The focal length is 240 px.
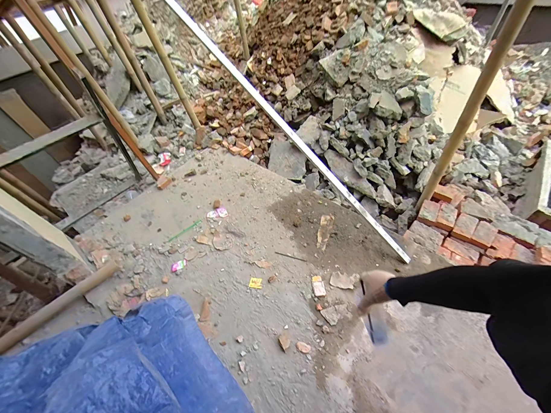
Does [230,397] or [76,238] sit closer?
[230,397]

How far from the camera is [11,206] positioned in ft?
4.096

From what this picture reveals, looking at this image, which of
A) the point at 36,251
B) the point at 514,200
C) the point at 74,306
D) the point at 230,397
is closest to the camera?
the point at 230,397

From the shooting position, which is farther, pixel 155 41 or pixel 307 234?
pixel 155 41

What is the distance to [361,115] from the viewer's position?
187.6cm

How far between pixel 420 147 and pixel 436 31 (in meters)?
1.113

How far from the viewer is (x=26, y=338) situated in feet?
4.344

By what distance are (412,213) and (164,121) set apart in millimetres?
2596

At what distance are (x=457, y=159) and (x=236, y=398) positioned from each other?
2478 mm

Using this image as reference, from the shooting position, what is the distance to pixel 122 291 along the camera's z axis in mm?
1427

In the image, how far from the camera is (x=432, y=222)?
1637 millimetres

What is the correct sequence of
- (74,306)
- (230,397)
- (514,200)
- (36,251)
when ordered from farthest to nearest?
(514,200)
(74,306)
(36,251)
(230,397)

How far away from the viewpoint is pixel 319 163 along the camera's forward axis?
1.357 meters

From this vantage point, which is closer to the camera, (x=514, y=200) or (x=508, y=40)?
(x=508, y=40)

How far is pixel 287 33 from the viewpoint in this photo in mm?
2201

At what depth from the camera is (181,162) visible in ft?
7.602

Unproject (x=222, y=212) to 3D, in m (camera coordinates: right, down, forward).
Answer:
(-0.407, 0.050, 1.805)

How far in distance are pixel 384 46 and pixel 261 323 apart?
90.50 inches

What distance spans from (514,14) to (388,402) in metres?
1.650

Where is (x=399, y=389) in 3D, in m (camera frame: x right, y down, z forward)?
(0.555, 0.823, 1.059)

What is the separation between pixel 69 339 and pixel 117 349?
1.264ft

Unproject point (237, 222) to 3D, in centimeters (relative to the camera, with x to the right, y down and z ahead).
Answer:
(-28.1, 11.9, 174.2)

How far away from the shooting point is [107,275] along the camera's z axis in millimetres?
1464
